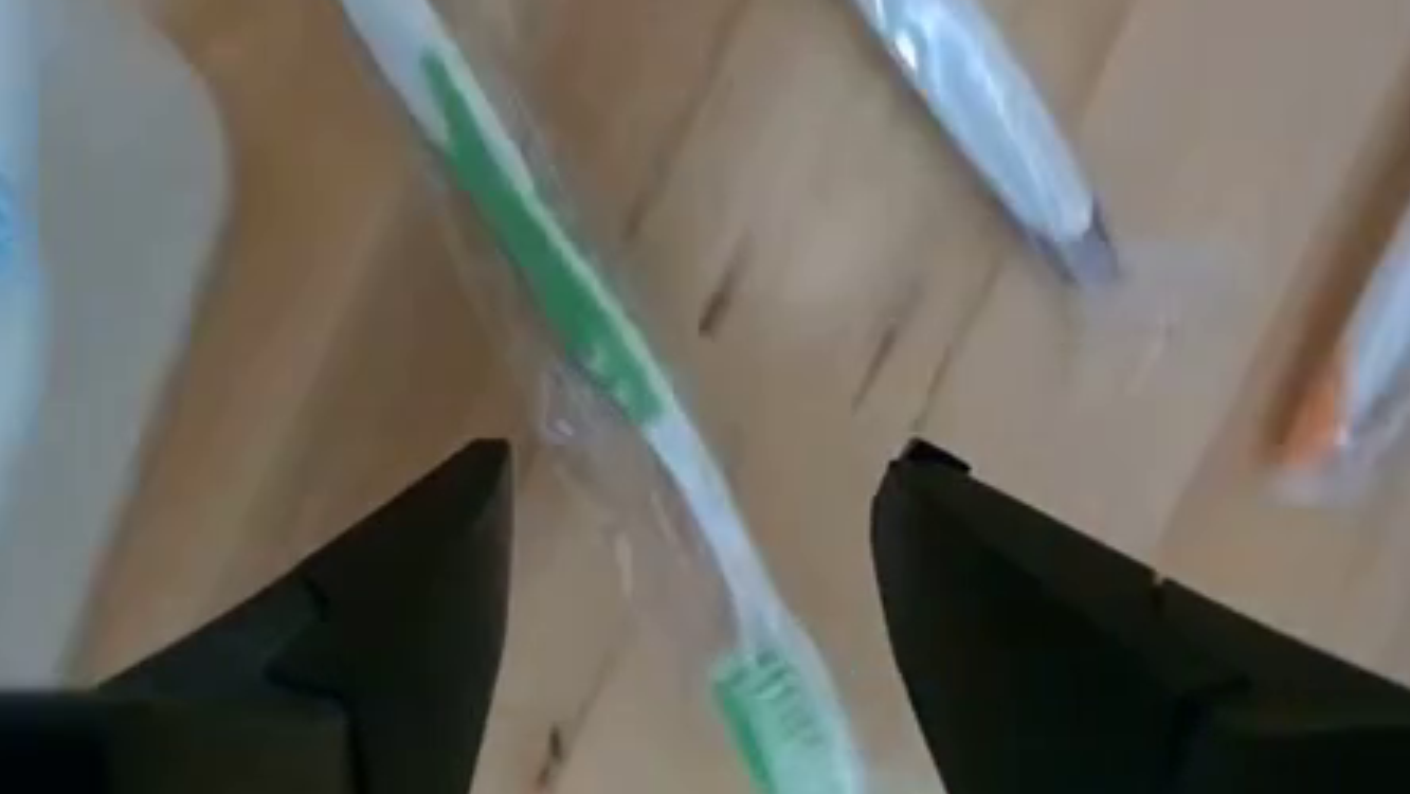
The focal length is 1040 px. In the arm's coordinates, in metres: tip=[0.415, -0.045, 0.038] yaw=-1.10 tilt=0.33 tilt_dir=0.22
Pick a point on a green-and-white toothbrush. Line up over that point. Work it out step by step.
Green-and-white toothbrush: at (531, 277)
Spot straight below the gripper: (643, 424)
Gap right in the image ≈ -0.016 m
Gap up in the image ≈ 0.022 m
Image right, in the arm's axes = (cos(yaw), sin(yaw)) = (cos(-1.10), sin(-1.10)) = (0.454, -0.891)
Image up, in the arm's axes = (-sin(yaw), cos(yaw)) = (0.891, 0.454)
Move = gap right * image right + gap up * image up = -0.016 * (0.454, -0.891) + 0.022 * (0.891, 0.454) = (0.012, 0.024) m
Target = tip + move = (0.415, -0.045) + (0.012, 0.024) = (0.427, -0.021) m
Length of the move = sqrt(0.012^2 + 0.024^2) = 0.027 m
Already lined up (within 0.02 m)? 0.027 >= 0.02, so no
